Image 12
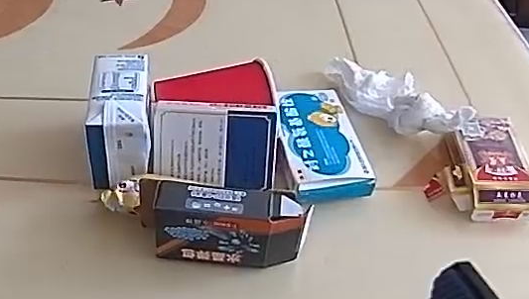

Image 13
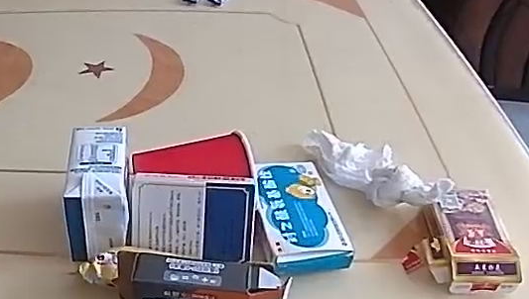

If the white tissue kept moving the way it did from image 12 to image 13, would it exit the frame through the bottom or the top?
the bottom
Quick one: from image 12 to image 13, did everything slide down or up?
down
